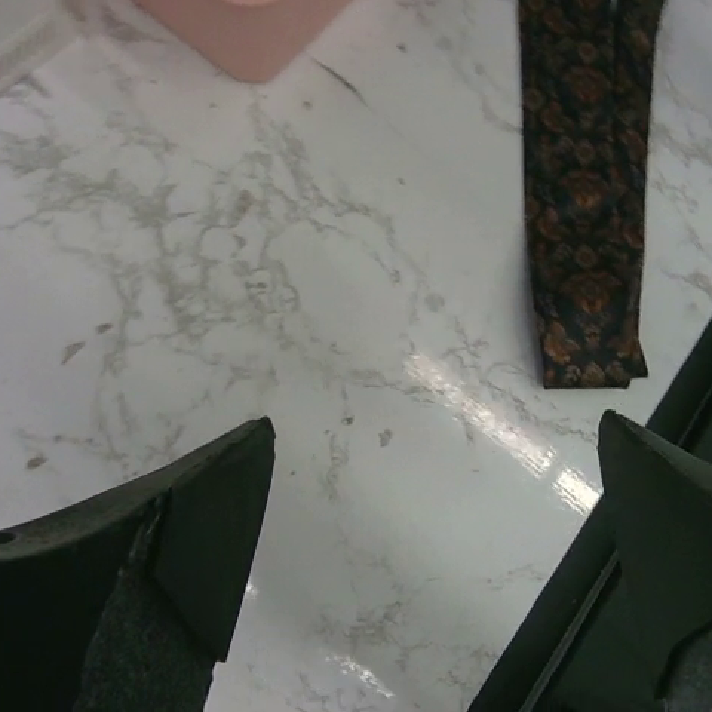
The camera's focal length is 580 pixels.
Operator: How far does the hand have to reach forward to get level with the fabric located at 585,48?
Robot: 38.0cm.
Operator: Can you see if the fabric located at 585,48 is left of the fingertips?
Robot: No.
